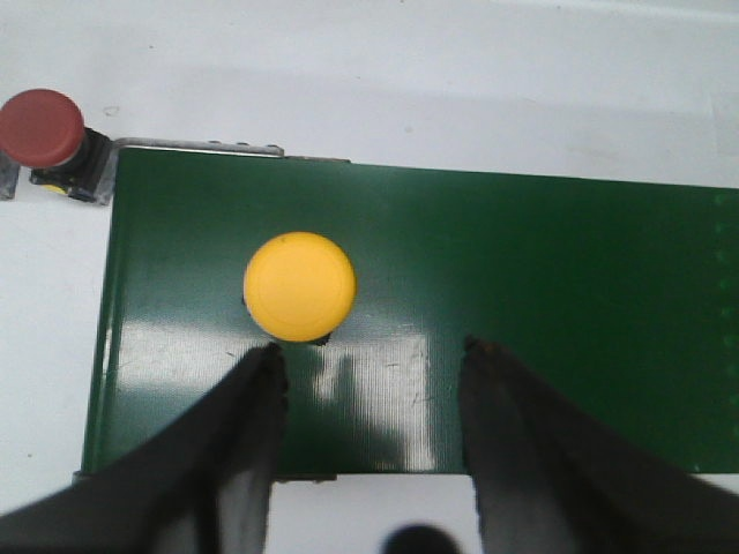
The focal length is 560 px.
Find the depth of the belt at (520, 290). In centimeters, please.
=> 28.2
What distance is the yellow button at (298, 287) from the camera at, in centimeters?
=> 18.8
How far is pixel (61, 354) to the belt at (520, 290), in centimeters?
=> 24.9
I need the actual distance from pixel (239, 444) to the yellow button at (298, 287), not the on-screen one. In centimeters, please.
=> 10.0
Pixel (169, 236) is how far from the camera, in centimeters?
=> 26.5
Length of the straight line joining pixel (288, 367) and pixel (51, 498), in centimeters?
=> 19.7
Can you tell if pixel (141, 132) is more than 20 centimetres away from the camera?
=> Yes.
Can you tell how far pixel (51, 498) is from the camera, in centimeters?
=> 6.7
